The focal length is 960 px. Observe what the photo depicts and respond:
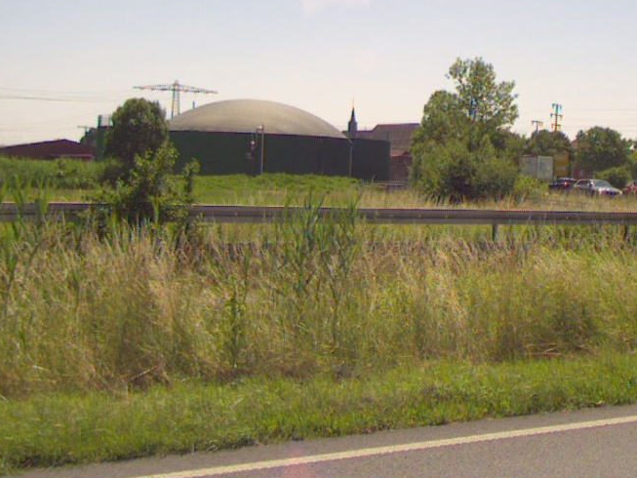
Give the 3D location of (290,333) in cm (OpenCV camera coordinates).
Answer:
(-24, 81, 866)

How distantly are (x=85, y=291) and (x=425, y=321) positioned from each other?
333 centimetres

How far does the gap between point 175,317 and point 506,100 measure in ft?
241

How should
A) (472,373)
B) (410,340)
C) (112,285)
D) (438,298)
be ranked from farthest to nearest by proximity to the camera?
(438,298) → (410,340) → (112,285) → (472,373)

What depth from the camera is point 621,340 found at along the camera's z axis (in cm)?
1026

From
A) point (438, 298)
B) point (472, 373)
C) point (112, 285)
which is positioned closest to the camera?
point (472, 373)

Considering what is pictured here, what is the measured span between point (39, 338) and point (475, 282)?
14.6 ft

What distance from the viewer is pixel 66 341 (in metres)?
7.80

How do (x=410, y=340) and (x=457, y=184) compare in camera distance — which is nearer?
(x=410, y=340)

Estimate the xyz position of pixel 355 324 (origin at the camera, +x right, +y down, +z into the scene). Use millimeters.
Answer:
(368, 797, 9365)

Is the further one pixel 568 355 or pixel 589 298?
pixel 589 298

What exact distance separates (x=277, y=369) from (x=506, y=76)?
70906 mm

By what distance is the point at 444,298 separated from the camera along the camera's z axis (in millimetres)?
9937

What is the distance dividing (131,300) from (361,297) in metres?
2.36

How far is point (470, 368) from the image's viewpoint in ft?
26.4

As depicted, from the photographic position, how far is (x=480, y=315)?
967cm

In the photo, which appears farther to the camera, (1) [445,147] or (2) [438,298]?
(1) [445,147]

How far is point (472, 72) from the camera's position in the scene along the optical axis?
76.9m

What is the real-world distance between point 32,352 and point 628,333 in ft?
20.5

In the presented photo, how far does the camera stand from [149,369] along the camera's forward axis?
7897 mm

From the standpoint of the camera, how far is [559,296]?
1032cm

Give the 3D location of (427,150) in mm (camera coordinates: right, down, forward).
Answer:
(7164, -5549, 61995)

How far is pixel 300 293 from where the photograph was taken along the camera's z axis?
9731 mm
